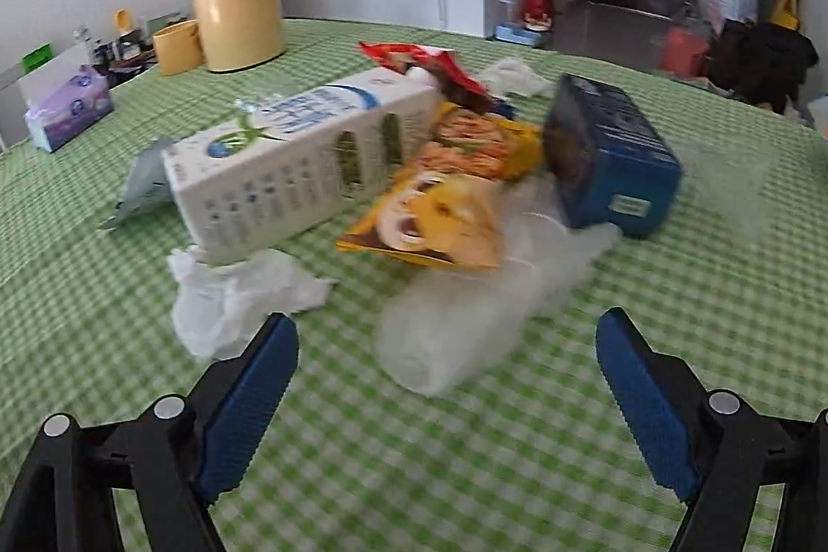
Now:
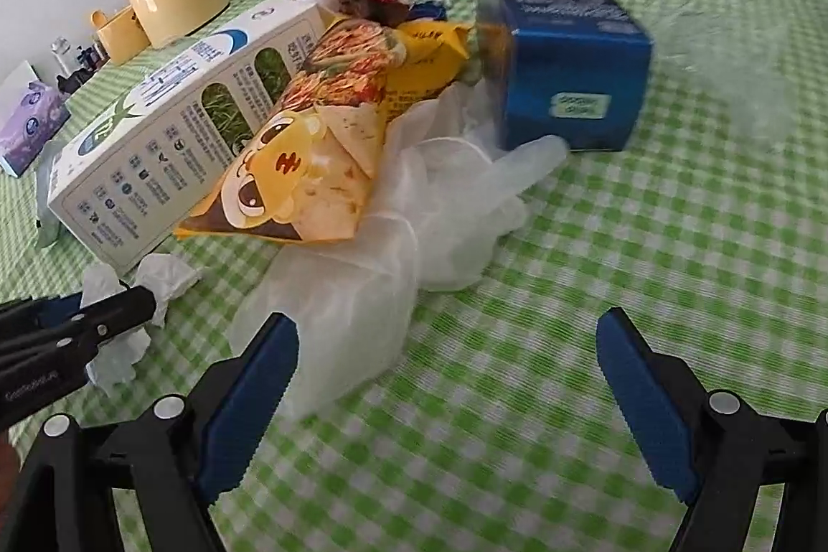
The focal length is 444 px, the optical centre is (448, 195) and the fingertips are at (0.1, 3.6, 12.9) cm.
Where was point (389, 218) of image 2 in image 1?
[516, 261]
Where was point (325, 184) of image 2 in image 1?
[473, 230]
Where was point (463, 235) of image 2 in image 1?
[555, 281]
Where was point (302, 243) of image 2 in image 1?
[453, 267]
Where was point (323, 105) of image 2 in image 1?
[467, 174]
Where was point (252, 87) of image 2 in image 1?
[374, 142]
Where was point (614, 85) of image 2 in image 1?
[653, 194]
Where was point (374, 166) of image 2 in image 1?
[499, 224]
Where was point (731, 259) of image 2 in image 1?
[717, 317]
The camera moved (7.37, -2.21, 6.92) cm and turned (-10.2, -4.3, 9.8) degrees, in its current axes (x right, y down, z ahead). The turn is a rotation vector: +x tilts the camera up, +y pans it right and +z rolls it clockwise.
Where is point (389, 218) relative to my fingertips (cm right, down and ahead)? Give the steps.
Match in image 1: (516, 261)
Lens distortion: small
Without the rotation = (516, 261) rotated by (10.2, 4.3, -9.8) degrees = (553, 167)
Disparity in x = 553 - 389 = 164 px
Pixels from centre = 553 - 448 = 105 px
Depth = (focal length × move right - pixels from centre × move ahead) / disparity = (444 × 7.37 - 105 × 6.92) / 164 = (3272.28 - 726.6) / 164 = 2545.68 / 164 = 15.5 cm
Right of the camera = (x - centre x) × depth / focal length = (389 - 448) × 15.5 / 444 = -2.1 cm
Down from the camera = (y - centre y) × depth / focal length = (218 - 195) × 15.5 / 444 = 0.8 cm
From the fingertips = (right, down, depth) - fingertips = (-2.1, 0.8, 15.5) - (0.1, 3.6, 12.9) = (-2.2, -2.8, 2.6) cm
Between the fingers? no
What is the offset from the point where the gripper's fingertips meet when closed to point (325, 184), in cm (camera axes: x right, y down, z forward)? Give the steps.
Match in image 1: (473, 230)
Lens distortion: small
Without the rotation = (473, 230) rotated by (10.2, 4.3, -9.8) degrees = (506, 143)
Disparity in x = 506 - 325 = 181 px
Pixels from centre = 506 - 448 = 58 px
Depth = (focal length × move right - pixels from centre × move ahead) / disparity = (444 × 7.37 - 58 × 6.92) / 181 = (3272.28 - 401.36) / 181 = 2870.92 / 181 = 15.9 cm
Right of the camera = (x - centre x) × depth / focal length = (325 - 448) × 15.9 / 444 = -4.4 cm
Down from the camera = (y - centre y) × depth / focal length = (184 - 195) × 15.9 / 444 = -0.4 cm
From the fingertips = (right, down, depth) - fingertips = (-4.4, -0.4, 15.9) - (0.1, 3.6, 12.9) = (-4.5, -4.0, 3.0) cm
Between the fingers? no
